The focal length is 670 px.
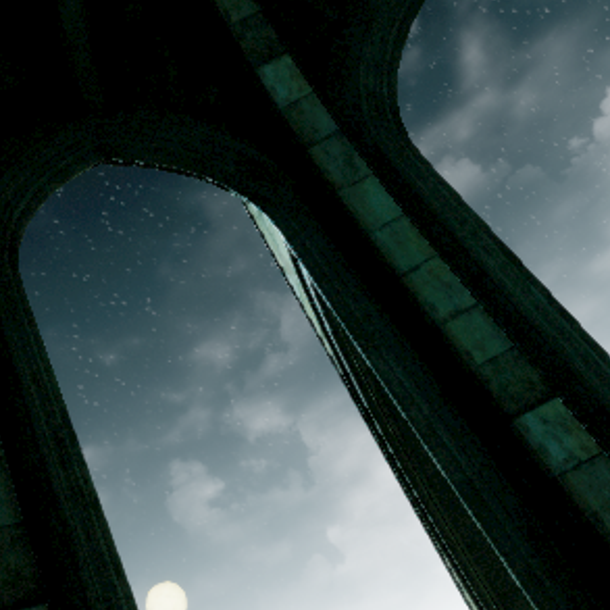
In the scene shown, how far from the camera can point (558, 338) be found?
4792 mm

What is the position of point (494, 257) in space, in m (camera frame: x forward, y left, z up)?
(5.18, -1.38, 0.34)

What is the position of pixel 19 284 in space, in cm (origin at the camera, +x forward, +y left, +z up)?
(467, 210, 15)

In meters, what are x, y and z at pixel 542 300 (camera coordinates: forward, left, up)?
(4.97, -1.65, 0.02)

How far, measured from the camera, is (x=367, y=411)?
7.21m

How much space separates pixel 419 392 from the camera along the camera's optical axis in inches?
185

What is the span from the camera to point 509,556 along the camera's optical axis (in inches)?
163

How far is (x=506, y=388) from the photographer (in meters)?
4.34

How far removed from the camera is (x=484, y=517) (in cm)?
427

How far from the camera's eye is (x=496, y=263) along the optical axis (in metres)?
5.16

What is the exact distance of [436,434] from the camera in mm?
4566

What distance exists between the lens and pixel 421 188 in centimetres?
554
